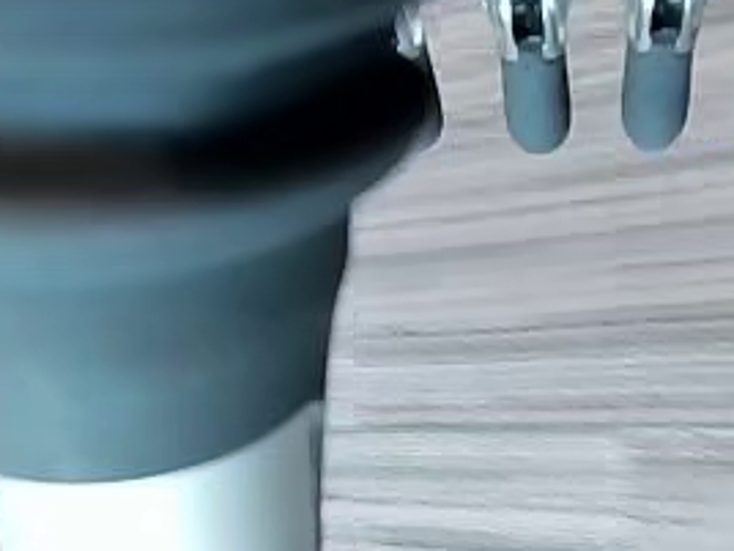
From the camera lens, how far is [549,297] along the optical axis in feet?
2.305

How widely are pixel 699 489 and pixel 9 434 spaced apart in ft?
2.028

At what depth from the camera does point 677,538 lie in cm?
60.4

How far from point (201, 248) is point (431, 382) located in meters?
0.707

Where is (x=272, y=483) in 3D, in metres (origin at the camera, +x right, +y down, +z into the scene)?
(-0.007, 0.017, 0.070)

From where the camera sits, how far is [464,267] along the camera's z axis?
29.72 inches

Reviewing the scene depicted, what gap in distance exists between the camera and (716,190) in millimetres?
637

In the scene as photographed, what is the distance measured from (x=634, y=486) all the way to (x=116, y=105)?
2.105 ft

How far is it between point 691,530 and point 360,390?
1.048 feet

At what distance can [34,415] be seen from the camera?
0.061 m

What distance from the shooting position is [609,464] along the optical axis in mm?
645

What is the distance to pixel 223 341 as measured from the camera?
0.059 m

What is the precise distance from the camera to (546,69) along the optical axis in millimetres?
167

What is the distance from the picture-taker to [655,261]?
65.4 cm

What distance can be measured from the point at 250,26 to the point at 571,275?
0.668 m

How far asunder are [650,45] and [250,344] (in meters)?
0.125

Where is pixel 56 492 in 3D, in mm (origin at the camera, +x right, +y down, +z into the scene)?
(-22, 16, 66)

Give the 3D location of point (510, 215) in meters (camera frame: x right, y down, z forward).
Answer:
(0.124, -0.052, 0.739)
